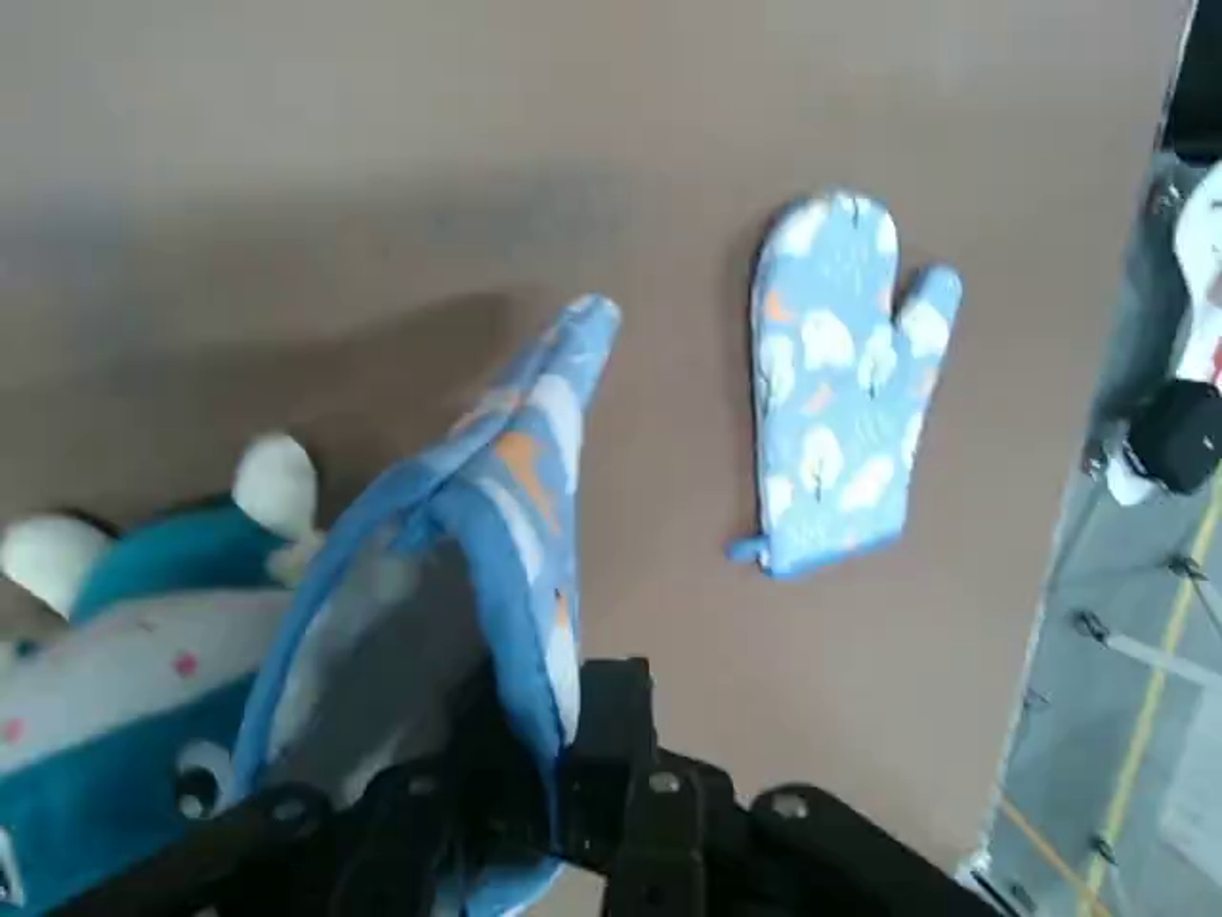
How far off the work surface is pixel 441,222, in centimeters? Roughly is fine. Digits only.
0

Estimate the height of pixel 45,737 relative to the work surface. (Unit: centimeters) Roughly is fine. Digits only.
17

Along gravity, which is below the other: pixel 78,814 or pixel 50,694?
pixel 50,694

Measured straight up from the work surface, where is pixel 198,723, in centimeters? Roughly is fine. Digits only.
18

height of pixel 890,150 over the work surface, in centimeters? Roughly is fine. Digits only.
0

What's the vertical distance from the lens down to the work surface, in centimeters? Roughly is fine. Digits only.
38

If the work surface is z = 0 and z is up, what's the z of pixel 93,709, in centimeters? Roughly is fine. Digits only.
17

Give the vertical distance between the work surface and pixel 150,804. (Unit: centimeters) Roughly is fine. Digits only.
19

